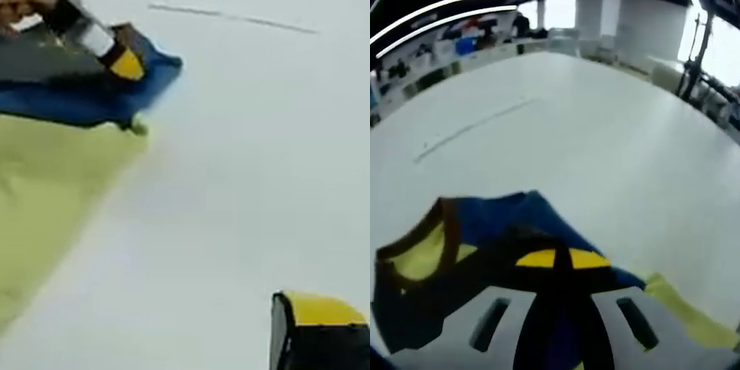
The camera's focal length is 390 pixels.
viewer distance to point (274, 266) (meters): 0.259
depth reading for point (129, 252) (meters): 0.263
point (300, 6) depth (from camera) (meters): 0.639
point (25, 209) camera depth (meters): 0.280
